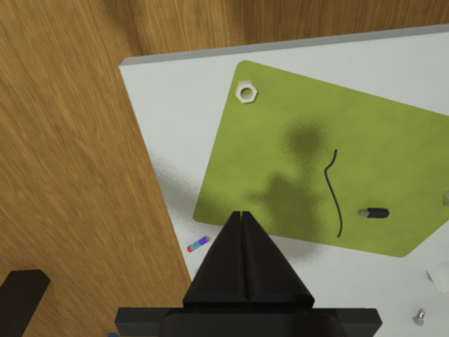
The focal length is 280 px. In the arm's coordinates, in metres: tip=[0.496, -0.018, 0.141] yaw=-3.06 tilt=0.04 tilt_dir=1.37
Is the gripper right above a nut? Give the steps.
Nut: at (248, 97)
Spot straight below the gripper: (234, 77)
Gap right in the image ≈ 0.015 m
Gap up in the image ≈ -0.019 m
Image right, in the arm's axes = (cos(yaw), sin(yaw)) = (cos(-3.06), sin(-3.06)) = (-0.997, -0.082)
Image up, in the arm's axes = (-sin(yaw), cos(yaw)) = (0.082, -0.997)
Move = gap right × image right + gap up × image up = 0.015 × (-0.997, -0.082) + (-0.019) × (0.082, -0.997) = (-0.017, 0.018) m
Target = tip + move = (0.496, -0.018) + (-0.017, 0.018) = (0.479, 0.000) m
Distance to move = √((-0.017)² + 0.018²) = 0.025 m
Lined up (within 0.02 m)? 0.025 ≥ 0.02, so no
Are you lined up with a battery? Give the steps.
Battery: at (198, 243)
Spot straight below the gripper: (234, 77)
Gap right in the image ≈ -0.048 m
Gap up in the image ≈ -0.271 m
Image right, in the arm's axes = (cos(yaw), sin(yaw)) = (cos(-3.06), sin(-3.06)) = (-0.997, -0.082)
Image up, in the arm's axes = (-sin(yaw), cos(yaw)) = (0.082, -0.997)
Move = gap right × image right + gap up × image up = -0.048 × (-0.997, -0.082) + (-0.271) × (0.082, -0.997) = (0.026, 0.274) m
Target = tip + move = (0.496, -0.018) + (0.026, 0.274) = (0.522, 0.256) m
Distance to move = √(0.026² + 0.274²) = 0.275 m
Lined up (within 0.02 m)? 0.275 ≥ 0.02, so no
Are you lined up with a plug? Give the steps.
Plug: at (374, 213)
Spot straight below the gripper: (234, 77)
Gap right in the image ≈ 0.206 m
Gap up in the image ≈ -0.189 m
Image right, in the arm's axes = (cos(yaw), sin(yaw)) = (cos(-3.06), sin(-3.06)) = (-0.997, -0.082)
Image up, in the arm's axes = (-sin(yaw), cos(yaw)) = (0.082, -0.997)
Move = gap right × image right + gap up × image up = 0.206 × (-0.997, -0.082) + (-0.189) × (0.082, -0.997) = (-0.221, 0.172) m
Target = tip + move = (0.496, -0.018) + (-0.221, 0.172) = (0.275, 0.154) m
Distance to move = √((-0.221)² + 0.172²) = 0.280 m
Lined up (within 0.02 m)? 0.280 ≥ 0.02, so no
